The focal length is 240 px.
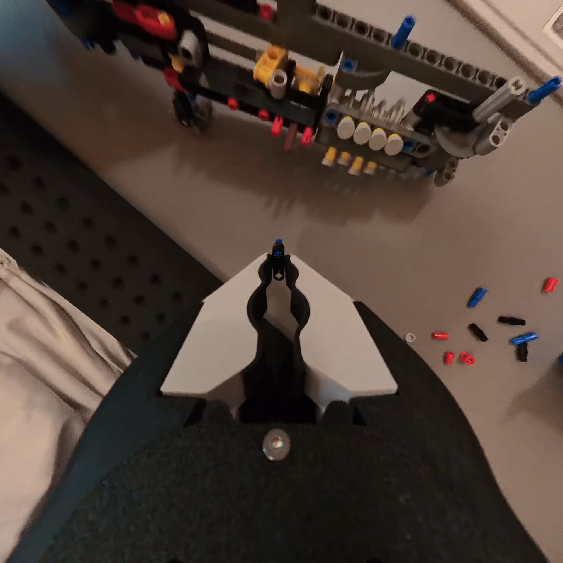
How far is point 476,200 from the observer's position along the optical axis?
16.7cm

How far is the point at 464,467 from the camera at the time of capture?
0.162 ft

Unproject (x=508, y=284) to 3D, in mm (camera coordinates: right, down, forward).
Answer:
(171, 3, 178)

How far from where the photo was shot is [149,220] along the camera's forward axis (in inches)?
7.54

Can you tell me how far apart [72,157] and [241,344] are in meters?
0.21

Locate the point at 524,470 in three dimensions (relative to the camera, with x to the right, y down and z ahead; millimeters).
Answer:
(220, 172, 215)

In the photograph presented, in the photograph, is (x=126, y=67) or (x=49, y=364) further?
(x=49, y=364)

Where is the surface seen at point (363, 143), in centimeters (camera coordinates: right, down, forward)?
(4.3, -7.2, 12.4)

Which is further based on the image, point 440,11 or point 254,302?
point 440,11

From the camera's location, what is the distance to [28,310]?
213 mm

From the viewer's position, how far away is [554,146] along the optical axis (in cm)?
15.5

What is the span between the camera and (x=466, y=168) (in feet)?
0.53

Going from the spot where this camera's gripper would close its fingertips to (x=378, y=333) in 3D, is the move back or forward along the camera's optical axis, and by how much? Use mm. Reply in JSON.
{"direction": "back", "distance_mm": 71}

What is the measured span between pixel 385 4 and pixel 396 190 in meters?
0.11

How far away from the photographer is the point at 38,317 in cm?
21.6

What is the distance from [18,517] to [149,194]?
10.42 inches

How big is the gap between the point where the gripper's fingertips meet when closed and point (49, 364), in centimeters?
23.7

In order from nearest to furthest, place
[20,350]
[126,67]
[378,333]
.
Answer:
[378,333] < [126,67] < [20,350]

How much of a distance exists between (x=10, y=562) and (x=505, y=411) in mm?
295

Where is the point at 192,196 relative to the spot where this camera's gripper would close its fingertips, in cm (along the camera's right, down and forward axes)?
(-6.9, -5.1, 3.3)

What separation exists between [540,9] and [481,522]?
0.826 ft

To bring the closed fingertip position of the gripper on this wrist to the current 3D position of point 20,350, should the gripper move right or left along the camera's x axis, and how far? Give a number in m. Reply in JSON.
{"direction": "left", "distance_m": 0.227}

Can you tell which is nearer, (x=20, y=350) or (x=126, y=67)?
(x=126, y=67)

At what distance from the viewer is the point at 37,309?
21.8 cm

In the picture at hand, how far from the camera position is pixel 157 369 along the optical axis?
0.07 metres

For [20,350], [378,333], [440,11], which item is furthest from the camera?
[20,350]

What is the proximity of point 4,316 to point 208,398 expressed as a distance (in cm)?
26.3
